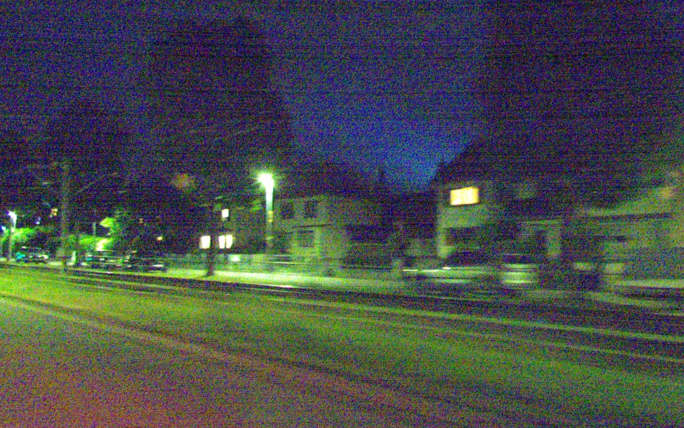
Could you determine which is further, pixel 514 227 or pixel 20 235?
pixel 20 235

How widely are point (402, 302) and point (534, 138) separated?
21.6 feet

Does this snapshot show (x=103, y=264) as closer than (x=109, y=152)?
Yes

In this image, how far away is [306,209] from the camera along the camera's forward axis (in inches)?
1909

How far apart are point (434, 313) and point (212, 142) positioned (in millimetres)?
17959

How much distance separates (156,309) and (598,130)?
1359 centimetres

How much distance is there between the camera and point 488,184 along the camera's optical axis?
33.0 meters

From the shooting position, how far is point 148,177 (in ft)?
180

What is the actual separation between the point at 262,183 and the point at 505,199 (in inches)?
605

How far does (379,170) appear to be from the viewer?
260 ft

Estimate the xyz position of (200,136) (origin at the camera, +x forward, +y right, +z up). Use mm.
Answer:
(26612, -6953, 3707)

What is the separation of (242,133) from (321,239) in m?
19.8

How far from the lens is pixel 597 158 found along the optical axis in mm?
13782

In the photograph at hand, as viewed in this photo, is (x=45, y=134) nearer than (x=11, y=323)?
No

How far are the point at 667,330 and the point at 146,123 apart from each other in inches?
1050

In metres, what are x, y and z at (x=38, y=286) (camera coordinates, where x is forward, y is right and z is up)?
(14.98, -8.31, -1.95)

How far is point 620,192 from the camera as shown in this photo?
13.5 metres

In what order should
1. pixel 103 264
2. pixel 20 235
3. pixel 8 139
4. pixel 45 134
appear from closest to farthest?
1. pixel 103 264
2. pixel 45 134
3. pixel 8 139
4. pixel 20 235

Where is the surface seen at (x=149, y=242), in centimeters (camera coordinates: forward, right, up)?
(5263, -1876, -278)

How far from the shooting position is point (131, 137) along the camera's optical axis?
44.1m

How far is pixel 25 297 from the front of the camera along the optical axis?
45.6 ft

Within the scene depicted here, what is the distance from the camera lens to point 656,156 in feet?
42.9

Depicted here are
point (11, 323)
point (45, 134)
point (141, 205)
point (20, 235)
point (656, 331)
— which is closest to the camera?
point (656, 331)
